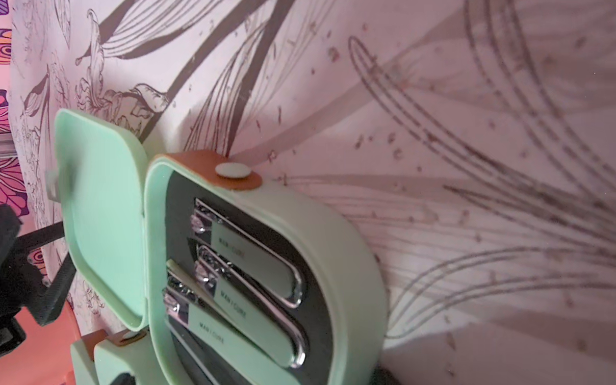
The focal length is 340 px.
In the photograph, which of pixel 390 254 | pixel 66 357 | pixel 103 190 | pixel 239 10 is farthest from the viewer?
pixel 66 357

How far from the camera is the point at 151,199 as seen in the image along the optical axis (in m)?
0.130

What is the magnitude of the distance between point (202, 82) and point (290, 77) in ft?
0.158

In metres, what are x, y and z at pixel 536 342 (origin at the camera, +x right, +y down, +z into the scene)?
(0.043, 0.027, 0.074)

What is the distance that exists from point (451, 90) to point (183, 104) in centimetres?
10.9

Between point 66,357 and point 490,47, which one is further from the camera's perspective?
point 66,357

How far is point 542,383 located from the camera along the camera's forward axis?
0.075 meters

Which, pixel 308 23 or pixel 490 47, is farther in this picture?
pixel 308 23

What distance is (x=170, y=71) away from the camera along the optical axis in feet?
0.489

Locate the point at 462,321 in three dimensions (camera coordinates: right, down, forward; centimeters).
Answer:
(3.3, 2.7, 8.3)

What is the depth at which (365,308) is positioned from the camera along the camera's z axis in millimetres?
88

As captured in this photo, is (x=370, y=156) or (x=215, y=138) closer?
(x=370, y=156)

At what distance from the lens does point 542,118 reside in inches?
2.69

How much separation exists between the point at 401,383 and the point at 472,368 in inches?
0.80

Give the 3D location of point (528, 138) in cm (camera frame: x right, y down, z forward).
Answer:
(3.9, -0.9, 7.0)

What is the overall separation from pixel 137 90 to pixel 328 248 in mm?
145

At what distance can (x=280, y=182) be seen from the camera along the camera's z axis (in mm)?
113

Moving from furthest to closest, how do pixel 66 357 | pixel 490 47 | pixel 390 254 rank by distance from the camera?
pixel 66 357 > pixel 390 254 > pixel 490 47

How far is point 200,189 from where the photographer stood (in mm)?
116

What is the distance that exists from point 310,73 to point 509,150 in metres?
0.051

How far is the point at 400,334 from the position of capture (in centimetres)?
9.3

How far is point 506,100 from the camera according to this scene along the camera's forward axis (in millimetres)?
71

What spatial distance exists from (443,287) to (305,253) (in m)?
0.032
